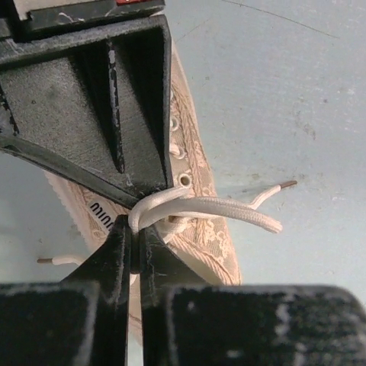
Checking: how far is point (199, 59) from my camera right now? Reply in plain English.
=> Depth: 23.2cm.
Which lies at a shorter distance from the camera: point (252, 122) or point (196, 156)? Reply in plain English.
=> Point (196, 156) sits closer.
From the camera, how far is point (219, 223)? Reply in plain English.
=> Somewhere near 17.8cm.
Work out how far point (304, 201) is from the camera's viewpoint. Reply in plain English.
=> Estimated at 27.5cm.
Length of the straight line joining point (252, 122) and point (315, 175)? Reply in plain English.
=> Best guess: 7.1cm.
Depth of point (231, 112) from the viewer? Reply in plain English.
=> About 24.4cm from the camera.
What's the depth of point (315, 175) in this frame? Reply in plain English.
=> Approximately 27.5cm.
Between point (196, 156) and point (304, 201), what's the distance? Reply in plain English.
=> Estimated: 13.4cm.
